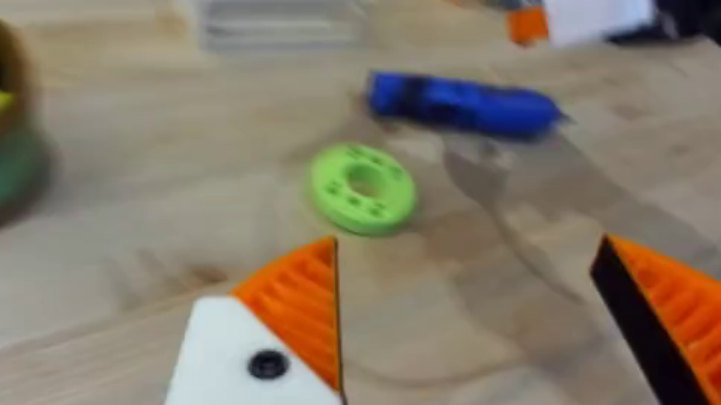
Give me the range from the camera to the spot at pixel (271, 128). The camera is 0.499m from the spot at pixel (271, 128).
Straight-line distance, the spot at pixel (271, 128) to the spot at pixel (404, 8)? Approximately 0.313m.
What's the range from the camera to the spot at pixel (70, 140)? It's roughly 0.427m from the lens.
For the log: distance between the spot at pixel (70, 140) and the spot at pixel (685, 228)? They're about 0.585m apart.
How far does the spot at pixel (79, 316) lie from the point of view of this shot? Roughly 0.339m from the viewpoint.
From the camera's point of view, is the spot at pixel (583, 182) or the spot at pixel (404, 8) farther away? The spot at pixel (404, 8) is further away.
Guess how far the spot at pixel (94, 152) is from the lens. The camera is 0.426m from the spot at pixel (94, 152).
